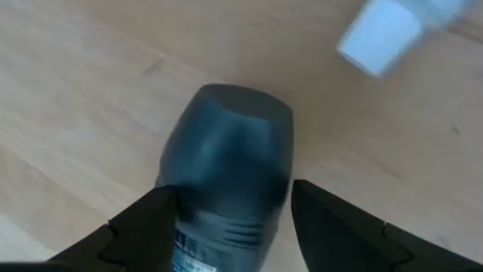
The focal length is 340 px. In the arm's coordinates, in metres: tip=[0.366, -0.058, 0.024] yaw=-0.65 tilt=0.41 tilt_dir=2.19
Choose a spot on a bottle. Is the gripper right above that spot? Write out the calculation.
Bottle: at (223, 167)
Where the gripper would land: (232, 191)
Gap right in the image ~ 0.000 m
Gap up in the image ~ 0.010 m
Image right, in the arm's axes = (cos(yaw), sin(yaw)) = (cos(-0.65), sin(-0.65)) = (0.796, -0.605)
Image up, in the arm's axes = (-sin(yaw), cos(yaw)) = (0.605, 0.796)
Move = gap right * image right + gap up * image up = 0.000 * (0.796, -0.605) + 0.010 * (0.605, 0.796) = (0.006, 0.008) m
Goal = tip + move = (0.366, -0.058) + (0.006, 0.008) = (0.372, -0.050) m
Length of the move = sqrt(0.006**2 + 0.008**2) = 0.010 m
Lined up (within 0.02 m)? 0.010 < 0.02, so yes
